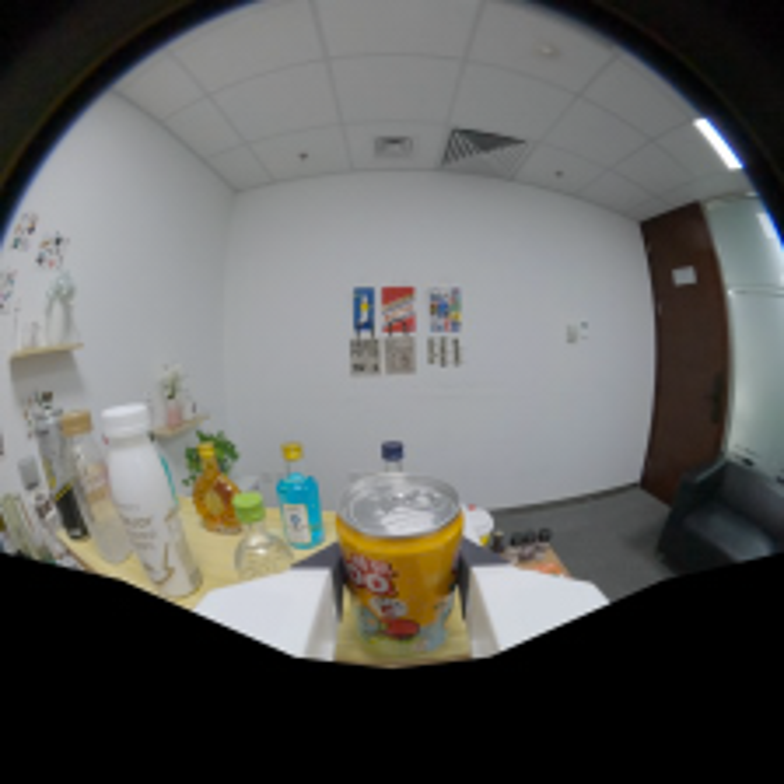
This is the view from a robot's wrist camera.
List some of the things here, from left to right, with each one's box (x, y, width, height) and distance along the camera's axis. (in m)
green potted plant: [182, 430, 56, 56]; 1.318 m
clear glass bottle: [192, 441, 50, 95]; 0.252 m
clear bottle with green cap: [231, 494, 63, 87]; 0.147 m
blue liquid bottle: [276, 441, 50, 109]; 0.242 m
wall poster: [354, 287, 20, 45]; 1.876 m
bottle with dark blue cap: [382, 441, 20, 31]; 0.248 m
wall poster: [382, 287, 34, 49]; 1.885 m
wall poster: [430, 287, 32, 45]; 1.887 m

